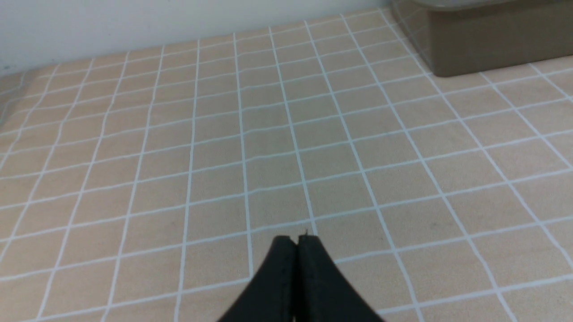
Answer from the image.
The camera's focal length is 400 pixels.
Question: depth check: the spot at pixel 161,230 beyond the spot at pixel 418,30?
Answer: No

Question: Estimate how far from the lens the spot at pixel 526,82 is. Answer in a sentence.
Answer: It's about 38 cm away.

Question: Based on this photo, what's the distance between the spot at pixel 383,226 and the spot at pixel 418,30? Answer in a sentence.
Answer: They're about 22 cm apart.

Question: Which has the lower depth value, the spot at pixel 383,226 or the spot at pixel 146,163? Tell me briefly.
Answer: Looks like the spot at pixel 383,226.

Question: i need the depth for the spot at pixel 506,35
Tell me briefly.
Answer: Maybe 36 cm.

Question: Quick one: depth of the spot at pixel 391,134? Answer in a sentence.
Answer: It's about 35 cm away.

